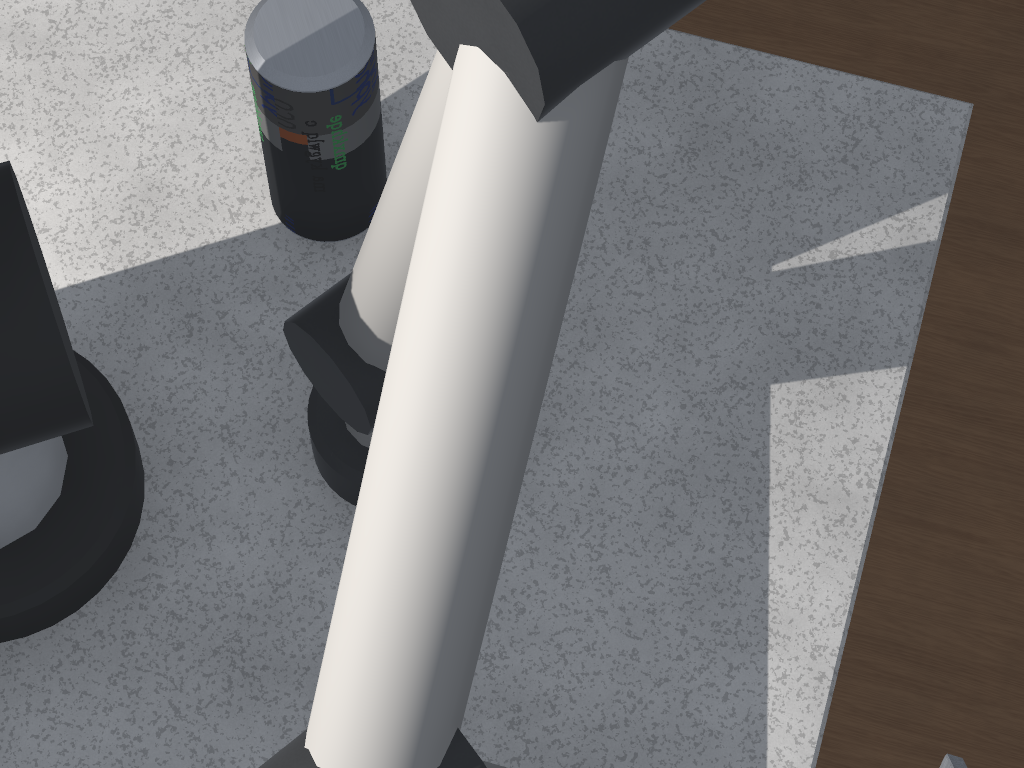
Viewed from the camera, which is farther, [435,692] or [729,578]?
[729,578]

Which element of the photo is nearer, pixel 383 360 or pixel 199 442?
pixel 383 360

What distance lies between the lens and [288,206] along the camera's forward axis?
39.68 inches

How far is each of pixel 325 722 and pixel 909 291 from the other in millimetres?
480

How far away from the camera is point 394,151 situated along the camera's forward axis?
1052 mm

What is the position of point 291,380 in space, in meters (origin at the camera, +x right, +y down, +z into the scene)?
(-0.097, -0.002, 1.002)

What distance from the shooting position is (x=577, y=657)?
3.116ft

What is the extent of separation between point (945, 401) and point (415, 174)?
1223 mm

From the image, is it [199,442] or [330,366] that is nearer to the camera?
[330,366]

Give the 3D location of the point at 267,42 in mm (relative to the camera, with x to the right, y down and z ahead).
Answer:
(-98, -137, 918)

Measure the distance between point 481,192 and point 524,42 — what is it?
47 mm

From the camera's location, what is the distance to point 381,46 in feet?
3.533

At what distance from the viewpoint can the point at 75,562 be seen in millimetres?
928

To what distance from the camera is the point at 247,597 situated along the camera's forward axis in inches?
37.78

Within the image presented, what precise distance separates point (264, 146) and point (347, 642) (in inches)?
16.08

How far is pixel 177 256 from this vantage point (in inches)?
40.48

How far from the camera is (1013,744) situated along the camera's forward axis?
171.9cm

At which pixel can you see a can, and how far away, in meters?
[318, 113], 0.928 meters
